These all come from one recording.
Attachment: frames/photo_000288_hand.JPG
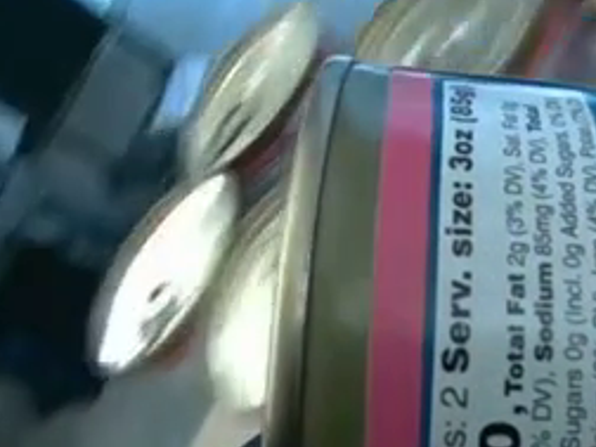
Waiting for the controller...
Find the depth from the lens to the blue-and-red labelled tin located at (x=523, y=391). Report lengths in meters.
0.06 metres
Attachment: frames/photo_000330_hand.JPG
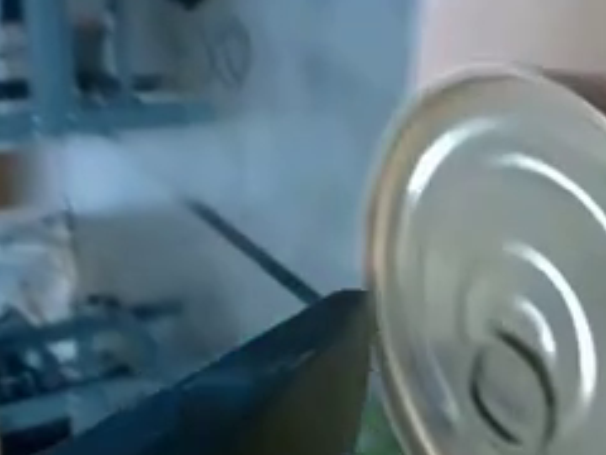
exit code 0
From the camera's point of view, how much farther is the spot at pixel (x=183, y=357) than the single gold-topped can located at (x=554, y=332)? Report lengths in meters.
3.26 metres
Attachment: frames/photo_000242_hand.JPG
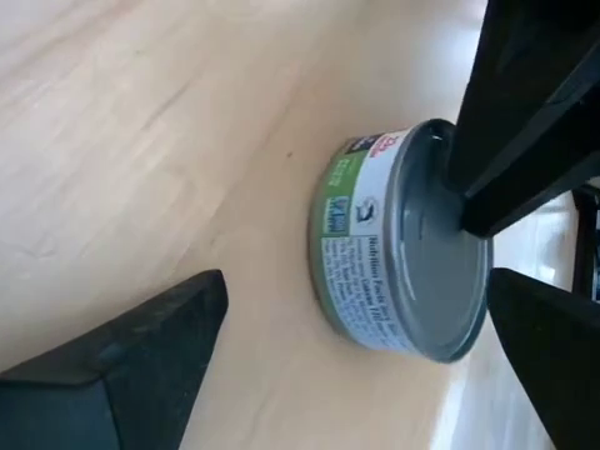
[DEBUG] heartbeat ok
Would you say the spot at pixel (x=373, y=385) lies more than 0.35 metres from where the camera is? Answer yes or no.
no
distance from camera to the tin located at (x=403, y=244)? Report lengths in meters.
0.12 metres
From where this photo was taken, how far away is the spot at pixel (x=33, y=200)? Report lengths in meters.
0.07 metres
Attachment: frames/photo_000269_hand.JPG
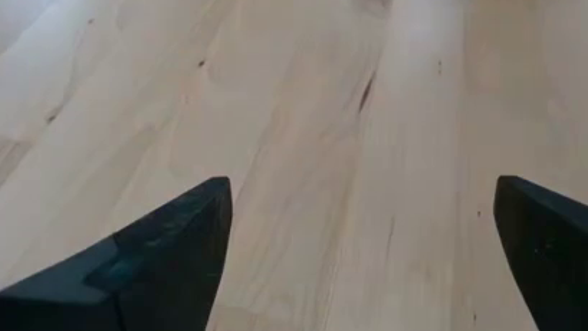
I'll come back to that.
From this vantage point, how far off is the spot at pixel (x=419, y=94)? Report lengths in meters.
0.25 metres
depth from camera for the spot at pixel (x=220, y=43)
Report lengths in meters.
0.26 metres
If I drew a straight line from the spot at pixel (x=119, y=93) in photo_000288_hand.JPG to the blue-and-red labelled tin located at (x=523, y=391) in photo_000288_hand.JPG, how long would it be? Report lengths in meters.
3.42 metres
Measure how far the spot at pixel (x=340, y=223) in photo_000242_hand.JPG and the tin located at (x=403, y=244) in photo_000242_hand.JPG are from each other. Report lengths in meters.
0.02 metres
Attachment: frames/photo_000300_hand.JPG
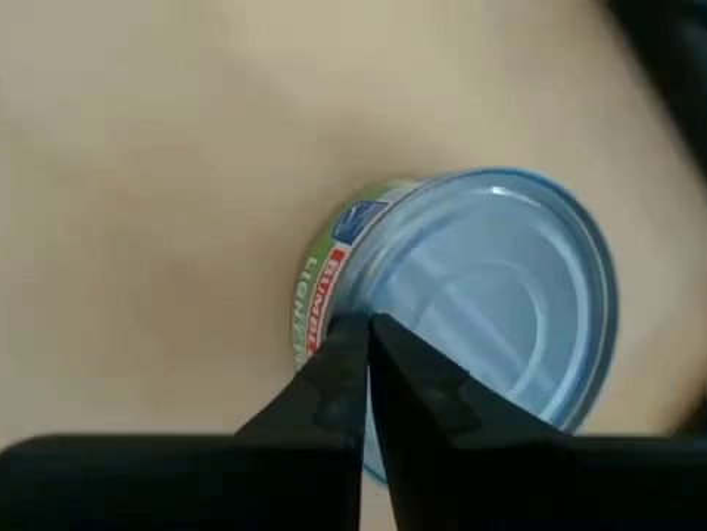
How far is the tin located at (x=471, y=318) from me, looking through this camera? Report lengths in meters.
0.12 metres
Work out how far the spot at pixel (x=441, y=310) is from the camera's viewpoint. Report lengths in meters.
0.12 metres
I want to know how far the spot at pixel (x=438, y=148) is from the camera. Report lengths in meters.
0.13 metres
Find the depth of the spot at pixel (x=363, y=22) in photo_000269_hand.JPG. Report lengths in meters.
0.28 metres
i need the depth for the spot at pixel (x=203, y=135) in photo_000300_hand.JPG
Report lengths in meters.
0.11 metres
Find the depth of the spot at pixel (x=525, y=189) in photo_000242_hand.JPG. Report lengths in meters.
0.14 metres
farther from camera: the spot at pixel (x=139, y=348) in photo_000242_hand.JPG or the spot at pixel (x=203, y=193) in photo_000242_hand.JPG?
the spot at pixel (x=203, y=193) in photo_000242_hand.JPG
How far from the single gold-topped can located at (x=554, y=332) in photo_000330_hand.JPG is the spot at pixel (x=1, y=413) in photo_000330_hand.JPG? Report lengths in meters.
2.86 metres
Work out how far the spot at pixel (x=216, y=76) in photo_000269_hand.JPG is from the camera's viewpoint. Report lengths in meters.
0.24 metres
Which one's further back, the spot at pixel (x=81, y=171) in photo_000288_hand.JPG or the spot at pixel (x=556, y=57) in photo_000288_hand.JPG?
the spot at pixel (x=81, y=171) in photo_000288_hand.JPG
